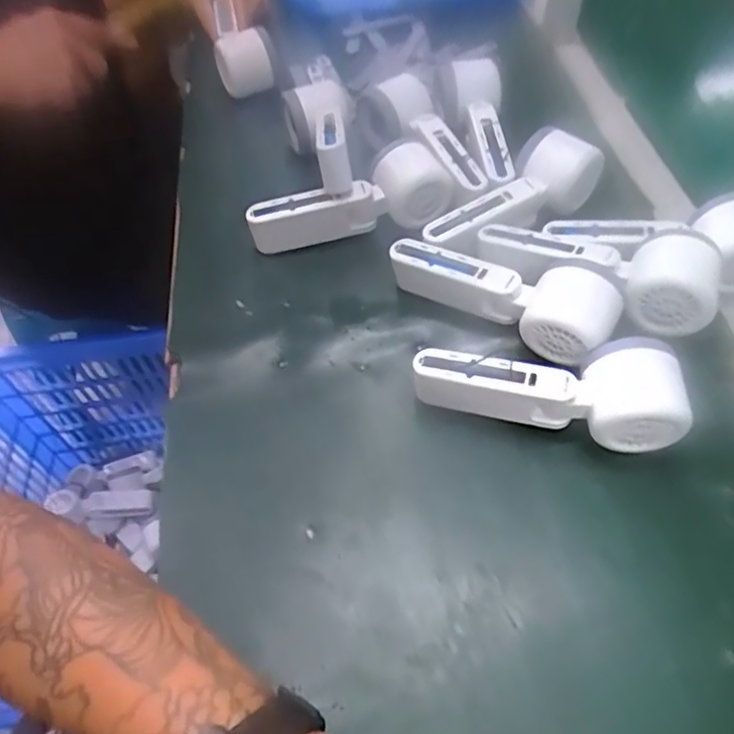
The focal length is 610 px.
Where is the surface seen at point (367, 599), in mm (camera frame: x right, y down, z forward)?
(0, 134, 354)

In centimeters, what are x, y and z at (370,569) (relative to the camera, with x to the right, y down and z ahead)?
(0.2, 12.0, 36.5)

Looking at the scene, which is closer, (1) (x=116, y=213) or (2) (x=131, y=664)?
(2) (x=131, y=664)

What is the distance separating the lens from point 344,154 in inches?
18.21

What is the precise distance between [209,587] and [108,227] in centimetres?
90.9

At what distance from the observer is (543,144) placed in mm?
491

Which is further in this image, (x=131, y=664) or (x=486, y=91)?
(x=486, y=91)

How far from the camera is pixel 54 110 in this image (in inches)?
26.45

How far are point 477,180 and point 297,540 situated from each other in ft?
1.030

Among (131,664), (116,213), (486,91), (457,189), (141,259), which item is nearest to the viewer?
(131,664)

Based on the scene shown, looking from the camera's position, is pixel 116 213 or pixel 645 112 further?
pixel 116 213

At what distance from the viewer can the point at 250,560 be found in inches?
14.61

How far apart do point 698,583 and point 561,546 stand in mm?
77

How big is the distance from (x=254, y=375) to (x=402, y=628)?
0.197m

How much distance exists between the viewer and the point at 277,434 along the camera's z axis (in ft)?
1.365

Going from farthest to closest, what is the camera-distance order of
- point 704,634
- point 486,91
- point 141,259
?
point 141,259
point 486,91
point 704,634

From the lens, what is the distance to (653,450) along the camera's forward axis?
388 millimetres

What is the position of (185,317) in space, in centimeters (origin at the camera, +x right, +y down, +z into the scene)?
(-14.1, -3.9, 47.7)

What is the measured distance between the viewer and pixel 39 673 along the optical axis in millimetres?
272

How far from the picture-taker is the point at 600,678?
0.327m

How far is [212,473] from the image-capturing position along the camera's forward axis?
40.0 centimetres

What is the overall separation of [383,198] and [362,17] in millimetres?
330

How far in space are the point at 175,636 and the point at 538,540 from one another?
21.2cm
